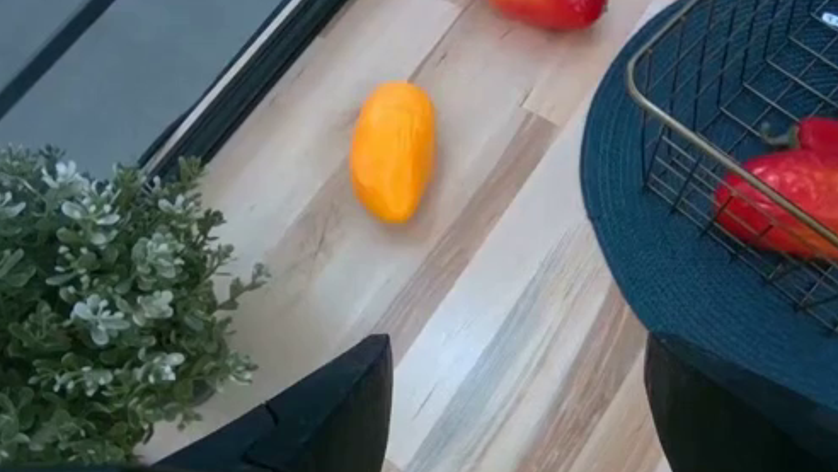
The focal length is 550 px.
how far the bushy potted plant from gripper fingers
Report lengths in mm.
201 millimetres from the fingertips.
